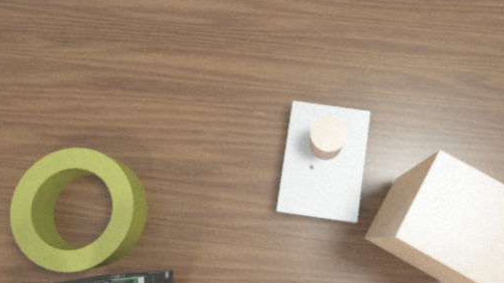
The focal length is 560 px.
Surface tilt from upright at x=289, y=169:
90 degrees
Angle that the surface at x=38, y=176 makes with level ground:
1 degree
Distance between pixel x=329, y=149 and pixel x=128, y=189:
19.3cm
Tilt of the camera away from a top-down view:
11 degrees
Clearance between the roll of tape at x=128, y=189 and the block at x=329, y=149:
13.2cm
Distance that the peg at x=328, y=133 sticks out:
5.8cm
